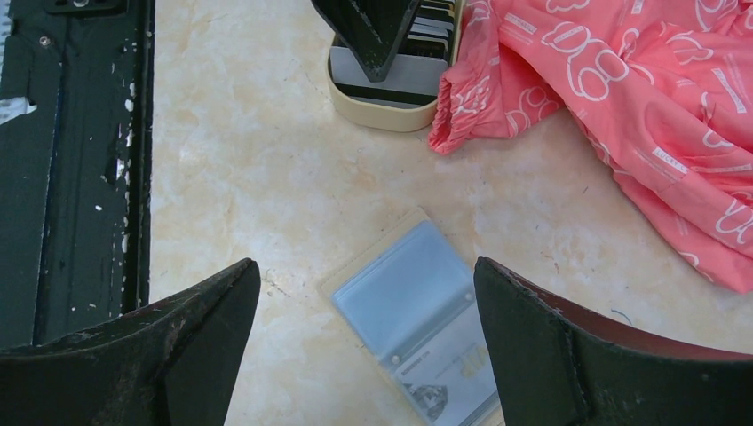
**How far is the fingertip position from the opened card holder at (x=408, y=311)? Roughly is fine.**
15 cm.

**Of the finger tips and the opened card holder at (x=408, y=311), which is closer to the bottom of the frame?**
The opened card holder at (x=408, y=311).

